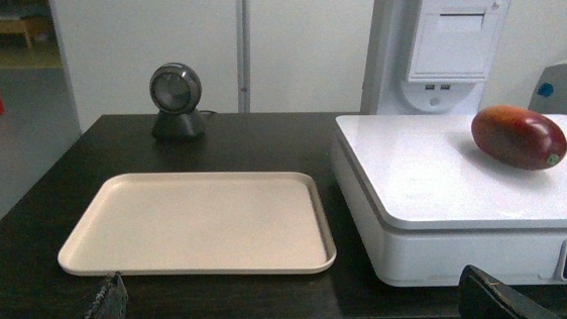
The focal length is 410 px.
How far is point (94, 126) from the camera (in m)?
0.805
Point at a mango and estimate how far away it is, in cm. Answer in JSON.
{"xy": [519, 137], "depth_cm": 40.8}
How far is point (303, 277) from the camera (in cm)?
41.8
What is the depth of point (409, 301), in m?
0.385
